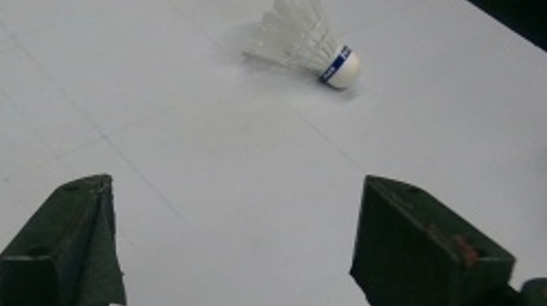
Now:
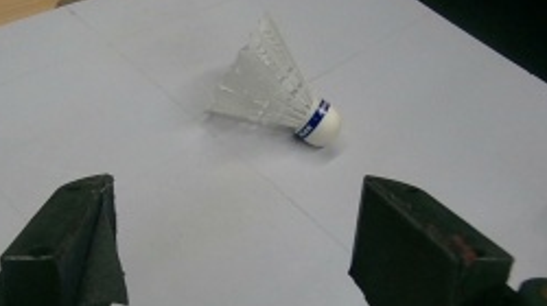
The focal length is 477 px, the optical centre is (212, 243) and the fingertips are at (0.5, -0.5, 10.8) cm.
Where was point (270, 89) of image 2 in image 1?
[299, 37]
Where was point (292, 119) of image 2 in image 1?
[317, 63]
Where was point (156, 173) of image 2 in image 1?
[199, 99]
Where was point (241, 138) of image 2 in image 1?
[273, 78]
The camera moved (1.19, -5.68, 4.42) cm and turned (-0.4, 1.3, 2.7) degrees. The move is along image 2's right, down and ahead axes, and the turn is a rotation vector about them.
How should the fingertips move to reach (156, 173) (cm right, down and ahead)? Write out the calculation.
Match in image 1: (199, 99)
Lens distortion: small
With the camera's turn undone = (199, 99) rotated by (0.4, -1.3, -2.7) degrees = (181, 96)
Shift in y = 96 - 173 = -77 px
Pixels from centre = 96 - 243 = -147 px
Depth = (focal length * move down - pixels from centre * move ahead) / shift = (477 * (-5.68) - (-147) * 4.42) / (-77) = (-2709.36 - (-649.74)) / (-77) = -2059.62 / (-77) = 26.7 cm
Right of the camera = (x - centre x) * depth / focal length = (156 - 212) * 26.7 / 477 = -3.1 cm
Down from the camera = (y - centre y) * depth / focal length = (173 - 243) * 26.7 / 477 = -3.9 cm
From the fingertips = (right, down, depth) - fingertips = (-3.1, -3.9, 26.7) - (0.5, -0.5, 10.8) = (-3.6, -3.4, 15.9) cm
Between the fingers? no
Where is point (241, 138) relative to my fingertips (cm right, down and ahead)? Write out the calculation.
Match in image 1: (273, 78)
Lens distortion: small
With the camera's turn undone = (273, 78) rotated by (0.4, -1.3, -2.7) degrees = (254, 72)
Shift in y = 72 - 138 = -66 px
Pixels from centre = 72 - 243 = -171 px
Depth = (focal length * move down - pixels from centre * move ahead) / shift = (477 * (-5.68) - (-171) * 4.42) / (-66) = (-2709.36 - (-755.82)) / (-66) = -1953.54 / (-66) = 29.6 cm
Right of the camera = (x - centre x) * depth / focal length = (241 - 212) * 29.6 / 477 = 1.8 cm
Down from the camera = (y - centre y) * depth / focal length = (138 - 243) * 29.6 / 477 = -6.5 cm
From the fingertips = (right, down, depth) - fingertips = (1.8, -6.5, 29.6) - (0.5, -0.5, 10.8) = (1.3, -6.0, 18.8) cm
Between the fingers? no
